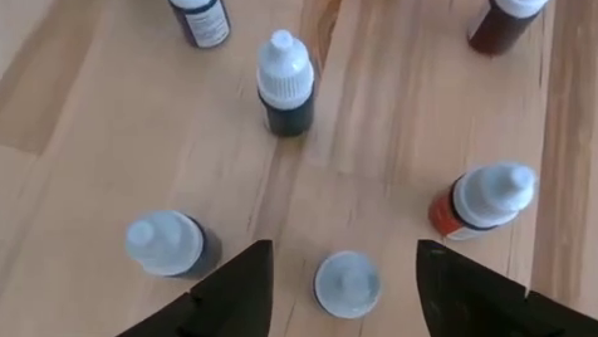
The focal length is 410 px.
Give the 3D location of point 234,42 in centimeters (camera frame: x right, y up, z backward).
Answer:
(-2.6, 5.1, -16.7)

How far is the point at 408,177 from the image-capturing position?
0.149m

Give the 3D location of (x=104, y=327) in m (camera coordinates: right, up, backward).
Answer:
(-0.065, -0.053, -0.135)

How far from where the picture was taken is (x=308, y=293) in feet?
0.449

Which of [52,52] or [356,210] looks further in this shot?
[52,52]

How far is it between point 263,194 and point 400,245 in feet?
0.171

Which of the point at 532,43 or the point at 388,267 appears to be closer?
the point at 388,267

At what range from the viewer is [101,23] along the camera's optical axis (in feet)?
0.562

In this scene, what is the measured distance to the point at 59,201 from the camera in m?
0.149

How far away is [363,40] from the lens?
166 mm

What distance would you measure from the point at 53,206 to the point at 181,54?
2.95 inches

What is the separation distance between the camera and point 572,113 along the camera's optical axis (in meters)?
0.155

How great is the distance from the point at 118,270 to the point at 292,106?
0.272 ft

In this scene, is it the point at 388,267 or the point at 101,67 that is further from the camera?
the point at 101,67

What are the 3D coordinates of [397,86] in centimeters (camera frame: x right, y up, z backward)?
(3.9, 3.2, -16.0)

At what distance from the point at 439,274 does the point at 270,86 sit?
0.233ft

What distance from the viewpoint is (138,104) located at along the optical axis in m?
0.160

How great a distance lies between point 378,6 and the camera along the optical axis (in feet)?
0.561

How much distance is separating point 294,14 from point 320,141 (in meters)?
0.057

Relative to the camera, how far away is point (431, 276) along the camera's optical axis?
0.091m

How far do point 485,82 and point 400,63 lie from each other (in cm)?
3.5
